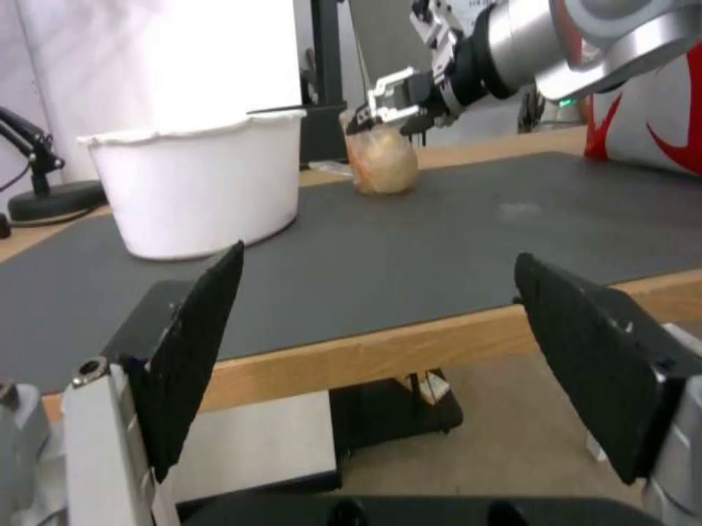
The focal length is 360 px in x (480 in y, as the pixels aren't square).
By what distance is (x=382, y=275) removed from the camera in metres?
0.293

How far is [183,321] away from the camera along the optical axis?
0.098 m

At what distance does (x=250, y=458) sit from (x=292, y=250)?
2.997ft

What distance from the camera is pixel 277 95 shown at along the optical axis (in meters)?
0.804

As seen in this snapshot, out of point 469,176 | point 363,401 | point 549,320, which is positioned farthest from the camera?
point 363,401

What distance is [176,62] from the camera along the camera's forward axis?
0.763 metres

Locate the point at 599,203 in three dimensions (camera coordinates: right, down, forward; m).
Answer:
(0.266, -0.048, 0.379)

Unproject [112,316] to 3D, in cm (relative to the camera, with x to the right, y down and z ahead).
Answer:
(-18.3, 3.1, 27.1)

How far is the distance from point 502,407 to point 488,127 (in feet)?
7.803

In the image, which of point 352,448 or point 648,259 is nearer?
point 648,259

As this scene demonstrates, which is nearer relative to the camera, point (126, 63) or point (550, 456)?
point (126, 63)

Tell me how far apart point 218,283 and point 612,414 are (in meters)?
0.115

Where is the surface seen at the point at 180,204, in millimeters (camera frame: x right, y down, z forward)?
(-156, -41, 326)

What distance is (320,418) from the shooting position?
3.608 ft

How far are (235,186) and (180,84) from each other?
0.562 metres

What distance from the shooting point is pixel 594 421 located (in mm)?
92

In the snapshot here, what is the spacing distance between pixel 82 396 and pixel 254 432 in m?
1.101

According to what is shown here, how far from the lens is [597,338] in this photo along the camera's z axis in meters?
0.090

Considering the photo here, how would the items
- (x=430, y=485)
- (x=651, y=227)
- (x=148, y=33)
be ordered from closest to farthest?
1. (x=651, y=227)
2. (x=148, y=33)
3. (x=430, y=485)

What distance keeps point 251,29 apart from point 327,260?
60.9cm

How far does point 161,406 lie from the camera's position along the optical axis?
0.288 ft

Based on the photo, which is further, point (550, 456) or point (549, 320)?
point (550, 456)

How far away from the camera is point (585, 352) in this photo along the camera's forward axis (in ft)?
0.312
